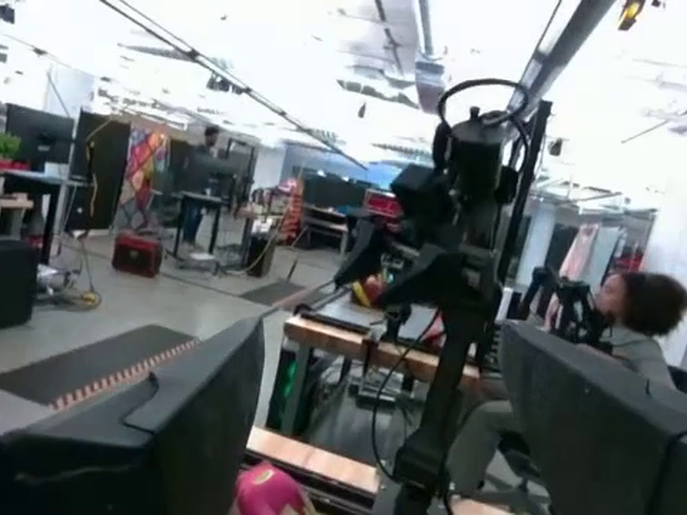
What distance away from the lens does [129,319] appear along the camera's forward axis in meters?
3.724

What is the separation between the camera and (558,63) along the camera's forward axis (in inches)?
95.37

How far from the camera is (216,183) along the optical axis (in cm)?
557.9

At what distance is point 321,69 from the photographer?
5353mm

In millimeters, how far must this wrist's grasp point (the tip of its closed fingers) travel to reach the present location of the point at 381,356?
1699

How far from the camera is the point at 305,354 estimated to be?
2048 mm

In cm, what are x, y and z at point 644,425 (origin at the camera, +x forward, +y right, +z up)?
(6.1, 4.1, -2.3)

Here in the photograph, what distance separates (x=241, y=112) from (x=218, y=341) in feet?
19.020

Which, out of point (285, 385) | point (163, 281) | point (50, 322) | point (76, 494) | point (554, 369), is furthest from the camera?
point (163, 281)

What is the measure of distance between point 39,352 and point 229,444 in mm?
3402

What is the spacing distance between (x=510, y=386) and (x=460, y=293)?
1.318 ft

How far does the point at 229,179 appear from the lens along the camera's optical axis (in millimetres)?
5589

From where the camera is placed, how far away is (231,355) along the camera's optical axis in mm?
83

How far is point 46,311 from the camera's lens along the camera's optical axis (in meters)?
3.516

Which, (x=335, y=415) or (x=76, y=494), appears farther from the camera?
(x=335, y=415)

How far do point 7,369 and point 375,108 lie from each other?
4.282 meters

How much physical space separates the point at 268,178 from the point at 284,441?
503.4 centimetres

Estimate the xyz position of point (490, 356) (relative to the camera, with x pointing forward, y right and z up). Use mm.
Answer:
(1620, 516, -351)

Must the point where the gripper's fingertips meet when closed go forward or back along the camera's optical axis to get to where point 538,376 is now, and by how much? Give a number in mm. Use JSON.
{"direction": "back", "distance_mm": 22}

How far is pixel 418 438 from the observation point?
72.6cm

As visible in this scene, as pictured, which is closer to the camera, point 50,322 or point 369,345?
point 369,345

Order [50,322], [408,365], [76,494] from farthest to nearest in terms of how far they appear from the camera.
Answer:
[50,322] > [408,365] > [76,494]

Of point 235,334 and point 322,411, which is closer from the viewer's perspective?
point 235,334

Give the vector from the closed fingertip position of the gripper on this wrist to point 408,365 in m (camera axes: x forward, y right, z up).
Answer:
(1.630, 0.233, -0.387)

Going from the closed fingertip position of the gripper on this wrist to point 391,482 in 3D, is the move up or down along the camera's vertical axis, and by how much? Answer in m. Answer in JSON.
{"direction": "down", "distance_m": 0.389}

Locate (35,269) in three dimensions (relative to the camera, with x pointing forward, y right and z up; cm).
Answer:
(320.5, -213.5, -8.5)

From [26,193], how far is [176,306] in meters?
1.485
